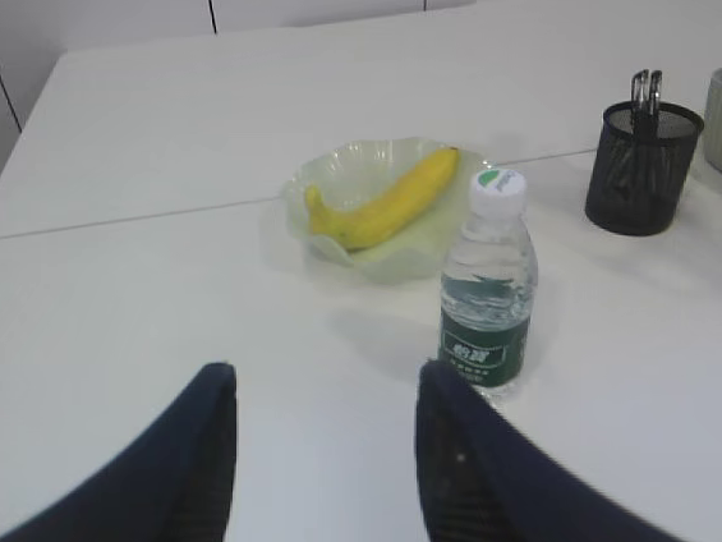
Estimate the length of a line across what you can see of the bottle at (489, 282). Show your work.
Physical span ≈ 5.6 cm
Edges: (442, 274), (534, 290)
Span in the image = √((534 - 442)² + (290 - 274)²) = 93 px
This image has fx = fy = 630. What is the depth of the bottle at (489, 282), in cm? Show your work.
Distance from the camera = focal length · physical span / span in the image = 630 · 5.6 / 93 = 37.9 cm
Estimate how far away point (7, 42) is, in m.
1.133
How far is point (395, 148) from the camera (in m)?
0.670
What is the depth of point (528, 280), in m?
0.387
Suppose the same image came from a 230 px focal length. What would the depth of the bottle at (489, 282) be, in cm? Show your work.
Distance from the camera = focal length · physical span / span in the image = 230 · 5.6 / 93 = 13.8 cm
